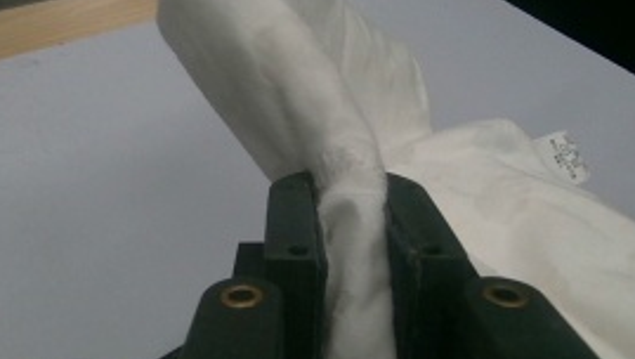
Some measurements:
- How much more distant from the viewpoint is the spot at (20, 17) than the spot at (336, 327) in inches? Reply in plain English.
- Close to 12.2in.
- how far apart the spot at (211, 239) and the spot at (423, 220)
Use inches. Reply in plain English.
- Just about 7.5in.
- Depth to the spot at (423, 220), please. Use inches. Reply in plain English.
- It's about 3.5in away.
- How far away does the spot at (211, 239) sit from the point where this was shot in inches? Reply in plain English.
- It's roughly 10.3in from the lens.
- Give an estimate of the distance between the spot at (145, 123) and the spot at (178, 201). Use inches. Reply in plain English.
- Approximately 2.7in.
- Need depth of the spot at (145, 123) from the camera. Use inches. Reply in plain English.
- Depth: 12.3in.
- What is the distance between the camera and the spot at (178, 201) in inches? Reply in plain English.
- It's about 10.8in away.
